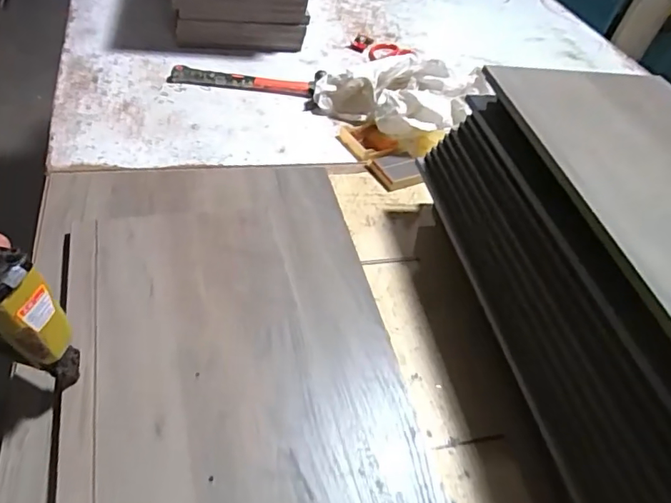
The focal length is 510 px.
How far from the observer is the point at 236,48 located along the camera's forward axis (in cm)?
92.5

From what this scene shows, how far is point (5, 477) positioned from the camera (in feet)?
1.314

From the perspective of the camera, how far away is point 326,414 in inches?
18.66

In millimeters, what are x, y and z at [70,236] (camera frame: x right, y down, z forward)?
(-310, -18, 574)

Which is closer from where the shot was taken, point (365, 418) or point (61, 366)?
point (61, 366)

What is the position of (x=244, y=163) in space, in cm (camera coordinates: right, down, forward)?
(-13.3, -12.8, 72.8)

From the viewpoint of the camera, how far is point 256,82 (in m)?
0.848

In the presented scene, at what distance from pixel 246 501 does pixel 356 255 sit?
0.319m

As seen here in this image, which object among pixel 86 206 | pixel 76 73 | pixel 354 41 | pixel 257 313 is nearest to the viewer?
pixel 257 313

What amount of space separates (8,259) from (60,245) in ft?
0.861

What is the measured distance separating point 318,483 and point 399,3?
1130mm

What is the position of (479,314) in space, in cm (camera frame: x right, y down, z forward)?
(16.5, 7.2, 59.4)

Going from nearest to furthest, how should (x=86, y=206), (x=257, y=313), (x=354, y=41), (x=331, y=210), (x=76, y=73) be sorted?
(x=257, y=313), (x=86, y=206), (x=331, y=210), (x=76, y=73), (x=354, y=41)

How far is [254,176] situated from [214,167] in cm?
6.0

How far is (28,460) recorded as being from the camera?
41.0cm

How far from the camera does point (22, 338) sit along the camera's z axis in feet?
1.172

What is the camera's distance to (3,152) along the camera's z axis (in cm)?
184.7

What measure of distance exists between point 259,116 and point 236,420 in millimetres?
513

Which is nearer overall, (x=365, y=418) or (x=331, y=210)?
(x=365, y=418)

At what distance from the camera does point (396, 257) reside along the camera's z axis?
651mm

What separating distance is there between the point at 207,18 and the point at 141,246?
20.27 inches

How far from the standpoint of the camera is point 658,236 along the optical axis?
16.65 inches
